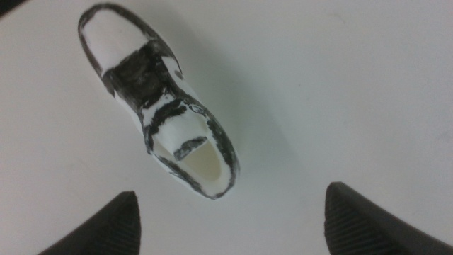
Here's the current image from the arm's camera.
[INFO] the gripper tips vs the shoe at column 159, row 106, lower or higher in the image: Lower.
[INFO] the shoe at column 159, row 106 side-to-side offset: Left by 47 millimetres.
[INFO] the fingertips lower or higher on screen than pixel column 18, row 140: Lower.
